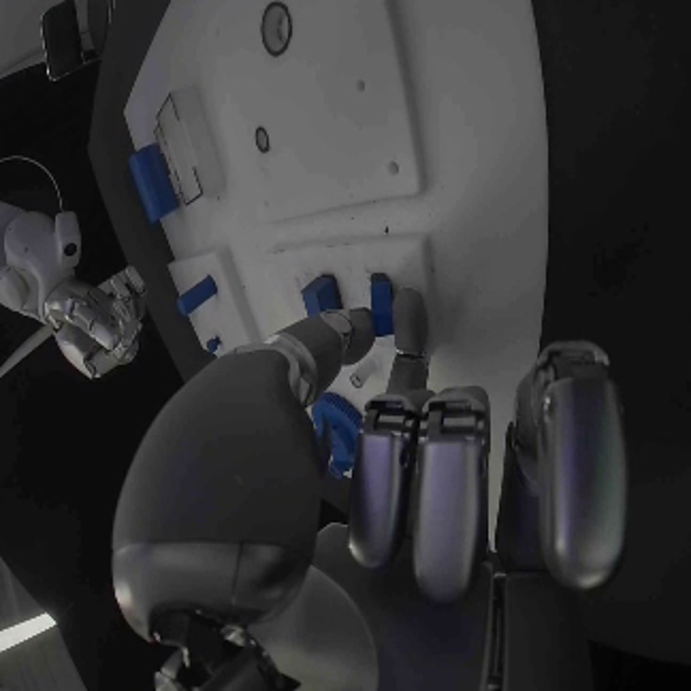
Range to point (483, 231)? No need to be exact.
That's 110 mm.
For this image, determine the depth of point (593, 261). No need to be exact.
Close to 89 mm.
Let me know whether point (363, 256) is farther from the camera than 72 mm.
yes
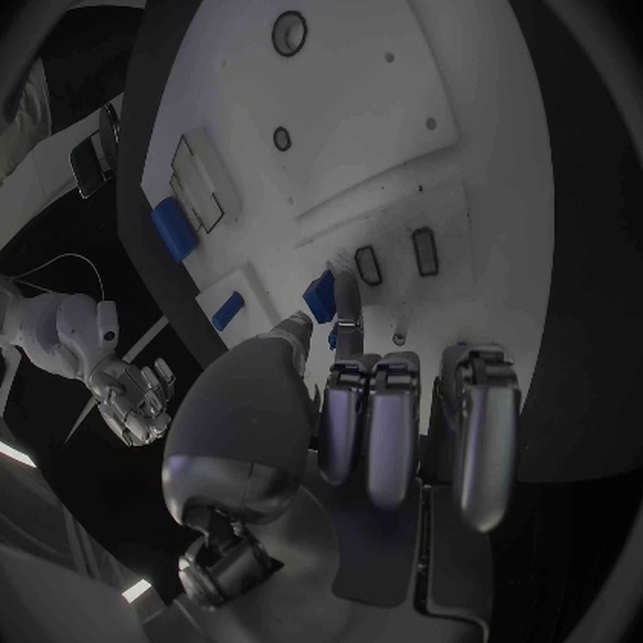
Range to point (405, 211)? No need to be exact.
That's 101 mm.
For this image, determine the depth of point (213, 272). No need to be exact.
Close to 244 mm.
Let me know whether point (251, 203) is farther from the camera than 300 mm.
no
